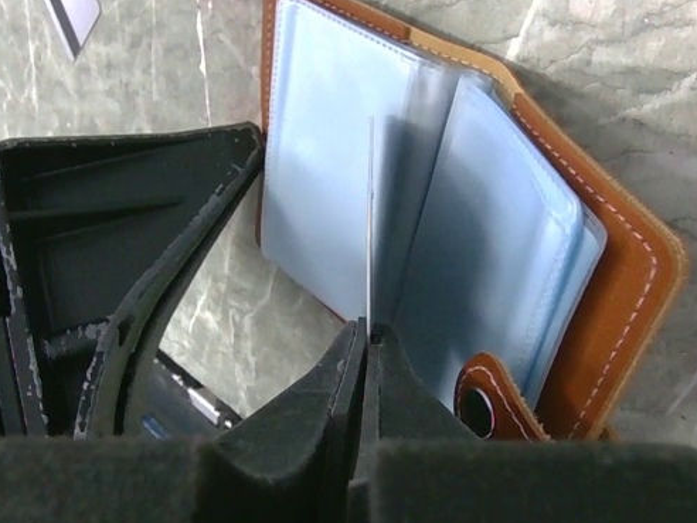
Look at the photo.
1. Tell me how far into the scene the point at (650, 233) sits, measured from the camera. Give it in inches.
The point at (650, 233) sits about 4.2 inches away.
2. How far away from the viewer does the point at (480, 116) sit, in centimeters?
Roughly 13.5 centimeters.
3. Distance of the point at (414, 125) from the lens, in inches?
I'd estimate 5.9 inches.
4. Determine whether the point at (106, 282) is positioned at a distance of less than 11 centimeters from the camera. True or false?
False.
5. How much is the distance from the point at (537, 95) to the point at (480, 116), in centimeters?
1.6 centimeters
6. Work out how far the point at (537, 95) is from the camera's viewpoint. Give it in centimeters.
It's 13.9 centimeters away.
